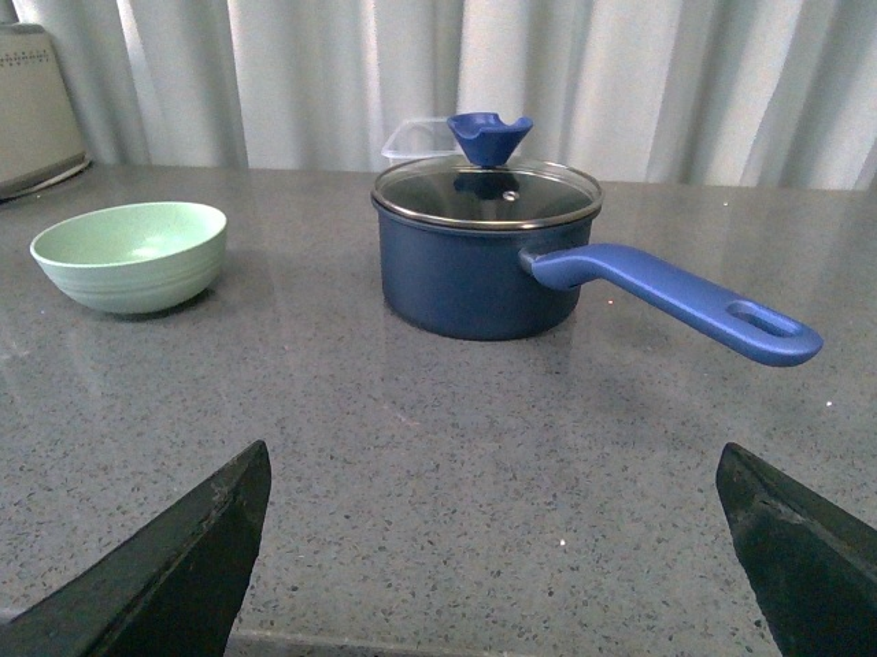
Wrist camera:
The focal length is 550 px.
Query: After rotating the image 360 degrees, is the dark navy saucepan on the right or left of the long blue handle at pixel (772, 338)?
Result: Left
Query: Would the long blue handle lead if the dark navy saucepan and the long blue handle got reeled in toward the camera together?
Result: Yes
Query: Which side of the long blue handle, left or right from the camera's view, can a gripper come in from sideways with no risk of bumping the dark navy saucepan?
Result: Right
Query: Moving straight from the camera at a steady speed, which of the long blue handle or the dark navy saucepan would be reached later?
Result: The dark navy saucepan
